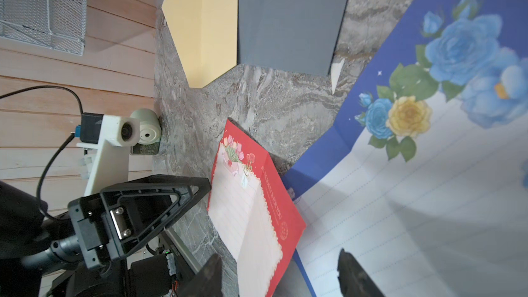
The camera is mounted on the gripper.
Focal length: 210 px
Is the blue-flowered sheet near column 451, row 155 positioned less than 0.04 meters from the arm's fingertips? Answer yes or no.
No.
